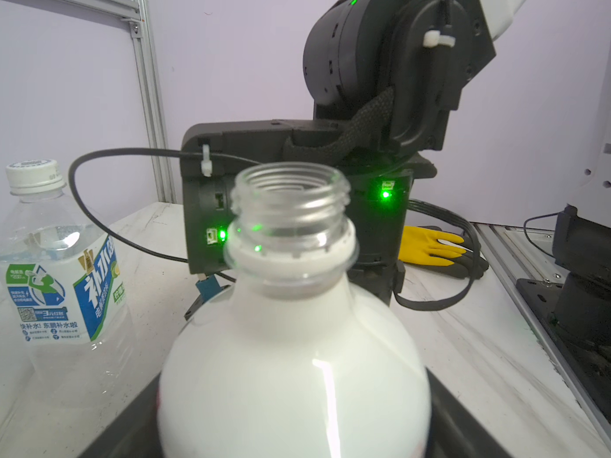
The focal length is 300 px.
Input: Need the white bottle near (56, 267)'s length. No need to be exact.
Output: 21 cm
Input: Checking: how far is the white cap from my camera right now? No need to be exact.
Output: 21 cm
